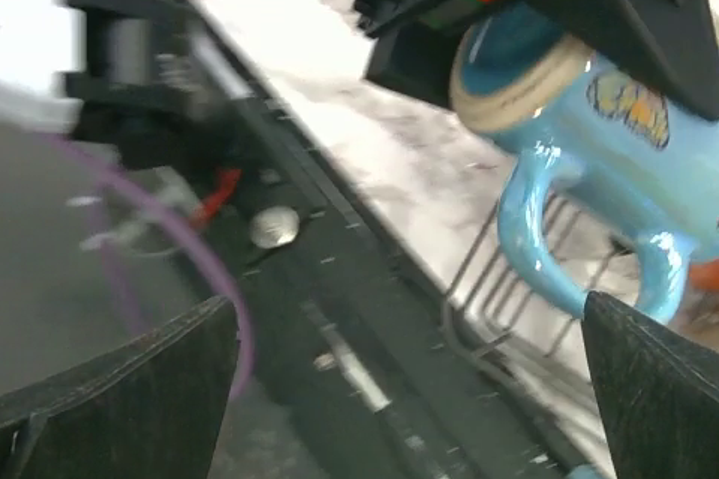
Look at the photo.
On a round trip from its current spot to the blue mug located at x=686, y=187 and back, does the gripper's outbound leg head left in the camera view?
no
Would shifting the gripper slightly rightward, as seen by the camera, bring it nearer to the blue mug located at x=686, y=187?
yes
